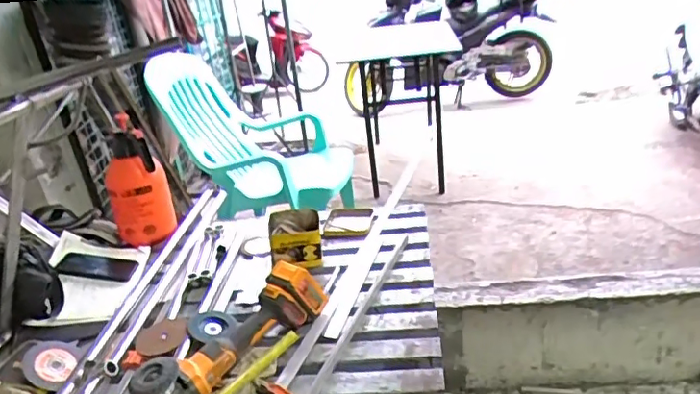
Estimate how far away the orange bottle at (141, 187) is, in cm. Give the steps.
Edge pixels: (118, 113), (153, 245)
Actual span ≈ 33.4 cm
Span in pixels = √((153 - 118)² + (245 - 113)²) = 137 px
Focal length ≈ 560 px
Distance from the camera = focal length × actual span / span in pixels = 560 × 33.4 / 137 = 136.5 cm
